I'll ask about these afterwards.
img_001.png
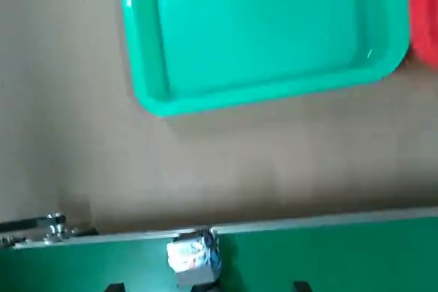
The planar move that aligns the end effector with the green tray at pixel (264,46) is 46 millimetres right and 179 millimetres up.
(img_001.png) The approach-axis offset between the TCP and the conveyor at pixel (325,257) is 87 millimetres.
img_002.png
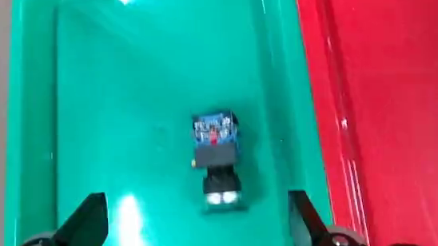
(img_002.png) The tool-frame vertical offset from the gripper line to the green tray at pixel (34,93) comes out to 32 millimetres up.
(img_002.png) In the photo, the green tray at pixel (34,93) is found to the left of the gripper.
